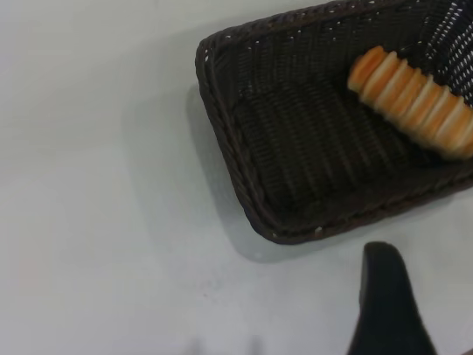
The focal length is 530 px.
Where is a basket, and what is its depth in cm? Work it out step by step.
Pixel: (319, 168)
Endpoints: (341, 1), (413, 206)
Apparent span = √((413 − 341)² + (206 − 1)²) = 217 px
Real span ≈ 19.9 cm
Depth = focal length × real span / apparent span = 530 × 19.9 / 217 = 48.6 cm
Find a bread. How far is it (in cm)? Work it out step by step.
Pixel: (424, 109)
Endpoints: (400, 129), (434, 81)
Apparent span = √((434 − 400)² + (129 − 81)²) = 59 px
Real span ≈ 5.6 cm
Depth = focal length × real span / apparent span = 530 × 5.6 / 59 = 50.3 cm
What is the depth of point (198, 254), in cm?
50.0
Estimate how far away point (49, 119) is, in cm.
52.0
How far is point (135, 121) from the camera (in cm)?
53.5
